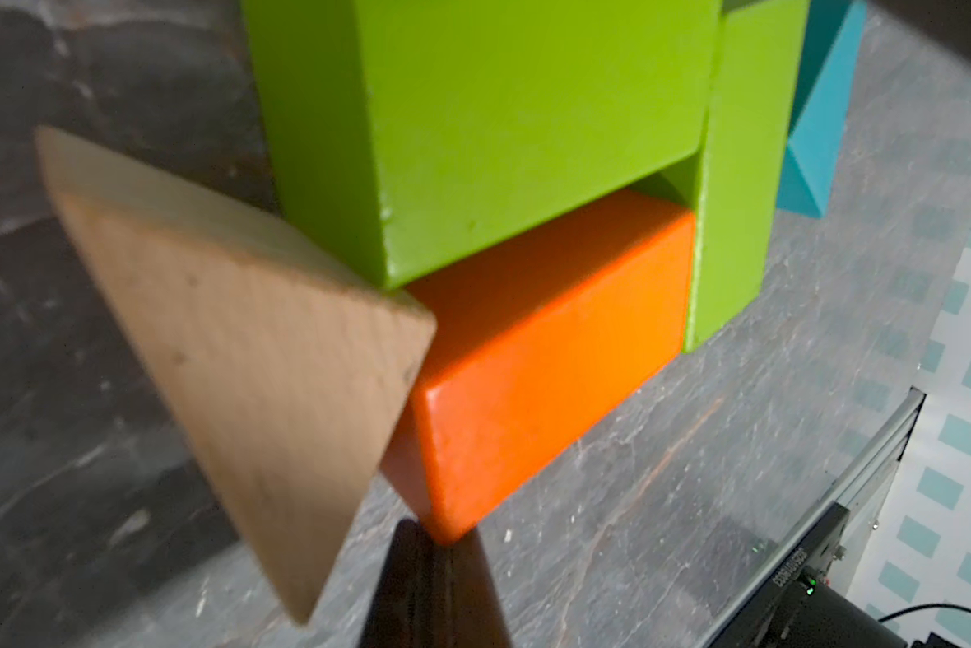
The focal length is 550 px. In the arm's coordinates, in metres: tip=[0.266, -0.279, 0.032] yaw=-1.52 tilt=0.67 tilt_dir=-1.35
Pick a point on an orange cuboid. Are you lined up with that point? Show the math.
Orange cuboid: pixel (544, 343)
Going straight down, the gripper lands at: (370, 488)
Offset right in the image ≈ 0.012 m
Offset up in the image ≈ 0.040 m
Image right, in the arm's axes = (cos(yaw), sin(yaw)) = (cos(-1.52), sin(-1.52)) = (0.051, -0.999)
Image up, in the arm's axes = (-sin(yaw), cos(yaw)) = (0.999, 0.051)
Move = offset right × image right + offset up × image up = 0.012 × (0.051, -0.999) + 0.040 × (0.999, 0.051) = (0.041, -0.010) m
New position = tip + move = (0.266, -0.279) + (0.041, -0.010) = (0.307, -0.289) m
Distance to move = √(0.041² + (-0.010)²) = 0.042 m
Lined up (within 0.02 m)? 0.042 ≥ 0.02, so no
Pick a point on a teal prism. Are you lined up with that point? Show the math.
Teal prism: pixel (828, 104)
Going straight down, the gripper lands at: (370, 488)
Offset right in the image ≈ 0.094 m
Offset up in the image ≈ 0.064 m
Image right, in the arm's axes = (cos(yaw), sin(yaw)) = (cos(-1.52), sin(-1.52)) = (0.051, -0.999)
Image up, in the arm's axes = (-sin(yaw), cos(yaw)) = (0.999, 0.051)
Move = offset right × image right + offset up × image up = 0.094 × (0.051, -0.999) + 0.064 × (0.999, 0.051) = (0.069, -0.091) m
New position = tip + move = (0.266, -0.279) + (0.069, -0.091) = (0.335, -0.370) m
Distance to move = √(0.069² + (-0.091)²) = 0.114 m
Lined up (within 0.02 m)? 0.114 ≥ 0.02, so no
